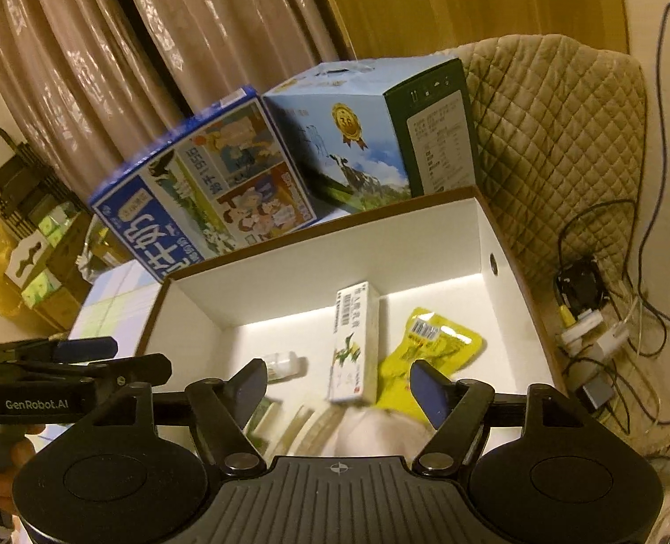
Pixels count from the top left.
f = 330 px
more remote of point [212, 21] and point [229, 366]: Point [212, 21]
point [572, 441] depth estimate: 5.2 cm
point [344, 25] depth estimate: 38.2 cm
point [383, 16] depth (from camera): 36.5 cm
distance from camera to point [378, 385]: 29.3 cm
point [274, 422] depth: 28.1 cm
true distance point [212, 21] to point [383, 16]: 101.1 cm
